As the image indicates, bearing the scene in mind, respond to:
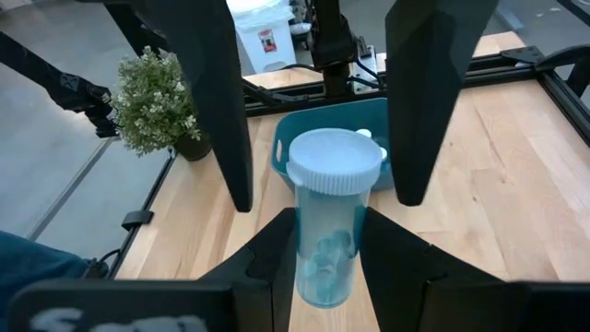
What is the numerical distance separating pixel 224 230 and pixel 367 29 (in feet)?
8.47

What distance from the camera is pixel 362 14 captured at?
2833 millimetres

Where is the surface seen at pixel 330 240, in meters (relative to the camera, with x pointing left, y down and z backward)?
(-0.011, 0.022, -0.092)

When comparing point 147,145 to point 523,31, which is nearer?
point 147,145

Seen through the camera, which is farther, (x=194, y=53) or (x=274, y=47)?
(x=274, y=47)

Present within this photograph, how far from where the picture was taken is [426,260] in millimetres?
65

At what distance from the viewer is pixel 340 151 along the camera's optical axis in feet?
0.28

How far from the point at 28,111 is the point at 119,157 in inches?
72.59

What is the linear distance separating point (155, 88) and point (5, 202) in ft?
8.14

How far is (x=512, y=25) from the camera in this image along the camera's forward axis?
2039 mm

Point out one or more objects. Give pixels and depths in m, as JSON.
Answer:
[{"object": "medicine bottle", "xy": [332, 231], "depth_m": 0.090}]

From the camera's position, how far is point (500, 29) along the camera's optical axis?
6.954ft

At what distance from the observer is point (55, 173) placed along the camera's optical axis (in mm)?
2217

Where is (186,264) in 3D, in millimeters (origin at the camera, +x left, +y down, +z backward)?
(170, 149, -459)

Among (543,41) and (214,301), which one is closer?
(214,301)

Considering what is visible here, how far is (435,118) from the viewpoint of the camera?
80mm

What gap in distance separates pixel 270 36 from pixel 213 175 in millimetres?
1871

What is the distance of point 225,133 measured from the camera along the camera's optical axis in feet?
0.26
